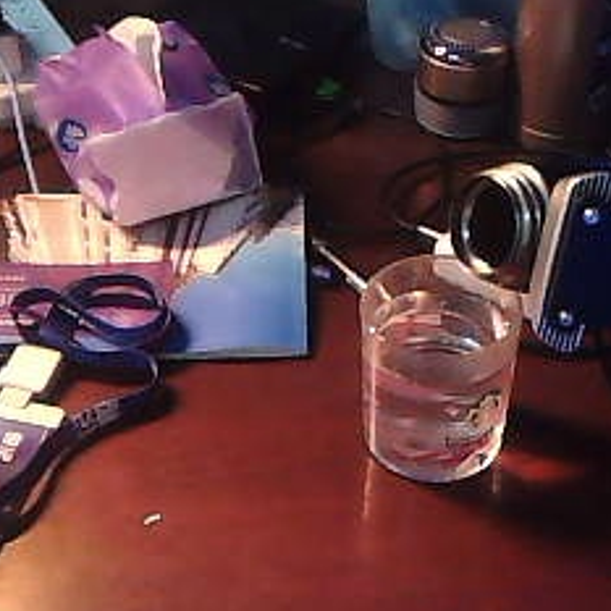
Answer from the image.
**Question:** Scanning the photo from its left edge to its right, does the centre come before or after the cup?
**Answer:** Before

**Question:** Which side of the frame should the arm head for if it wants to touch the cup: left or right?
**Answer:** Right

